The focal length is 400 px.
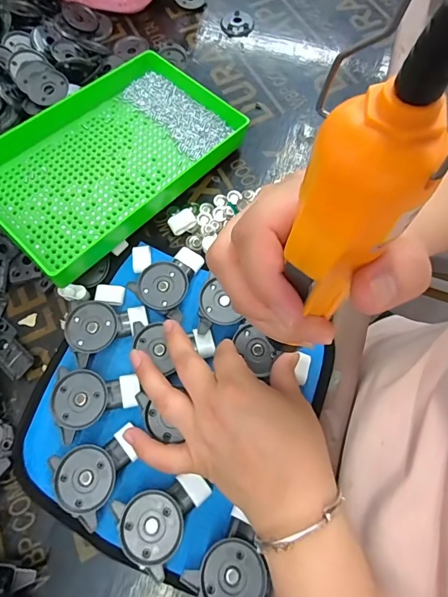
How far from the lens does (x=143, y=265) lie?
0.369 meters

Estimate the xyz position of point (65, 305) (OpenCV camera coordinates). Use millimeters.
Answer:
(-146, 5, 370)

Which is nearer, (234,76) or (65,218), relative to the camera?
(65,218)

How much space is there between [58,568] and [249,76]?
50.1 cm

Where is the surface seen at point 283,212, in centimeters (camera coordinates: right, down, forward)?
(2.3, -3.4, 15.6)

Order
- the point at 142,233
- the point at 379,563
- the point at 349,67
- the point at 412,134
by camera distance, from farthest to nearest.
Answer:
the point at 349,67 → the point at 142,233 → the point at 379,563 → the point at 412,134

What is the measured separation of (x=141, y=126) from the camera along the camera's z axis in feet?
1.328

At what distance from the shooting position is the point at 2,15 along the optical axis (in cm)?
41.3

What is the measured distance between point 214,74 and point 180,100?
7.6cm

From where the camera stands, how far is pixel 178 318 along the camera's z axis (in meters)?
0.353

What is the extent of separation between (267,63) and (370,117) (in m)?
0.426

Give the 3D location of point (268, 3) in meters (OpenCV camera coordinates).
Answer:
(0.058, -0.386, 0.492)

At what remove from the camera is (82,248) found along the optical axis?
13.78 inches

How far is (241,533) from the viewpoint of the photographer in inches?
11.70

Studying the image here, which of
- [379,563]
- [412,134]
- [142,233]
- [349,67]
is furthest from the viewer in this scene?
[349,67]

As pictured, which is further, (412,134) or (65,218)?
(65,218)

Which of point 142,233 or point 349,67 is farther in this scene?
point 349,67

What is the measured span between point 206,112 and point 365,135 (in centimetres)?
35.1

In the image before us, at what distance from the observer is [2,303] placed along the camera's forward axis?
0.367 m

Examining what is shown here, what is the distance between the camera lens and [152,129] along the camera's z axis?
0.405 meters

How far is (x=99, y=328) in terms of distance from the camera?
338 mm

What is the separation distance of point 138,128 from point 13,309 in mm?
218

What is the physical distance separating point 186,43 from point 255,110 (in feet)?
0.442
